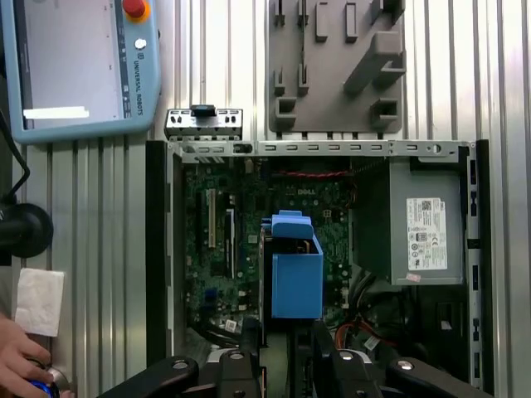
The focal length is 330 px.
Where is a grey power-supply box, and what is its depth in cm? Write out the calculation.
Location: (408, 217)
Edges: (409, 159), (409, 283)
Size in pixels = 283 − 159 = 124 px
Actual size ≈ 13.4 cm
Distance = focal length × actual size ÷ size in pixels = 330 × 13.4 ÷ 124 = 35.7 cm
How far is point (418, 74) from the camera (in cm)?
51.9
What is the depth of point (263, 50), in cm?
51.4
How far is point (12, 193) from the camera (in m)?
0.442
